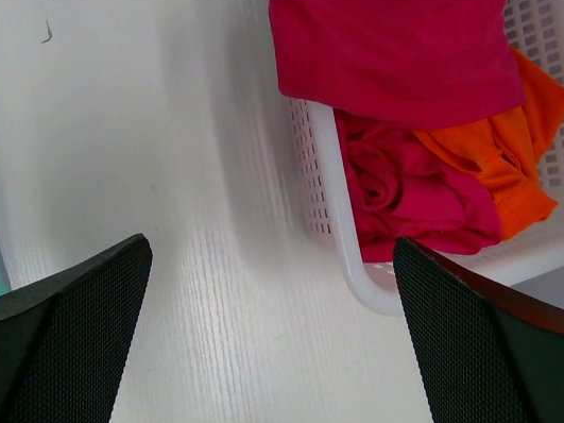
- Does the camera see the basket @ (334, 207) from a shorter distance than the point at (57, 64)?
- yes
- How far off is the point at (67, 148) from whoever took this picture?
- In this image, the depth of the point at (67, 148) is roughly 0.263 m.
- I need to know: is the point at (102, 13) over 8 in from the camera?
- yes
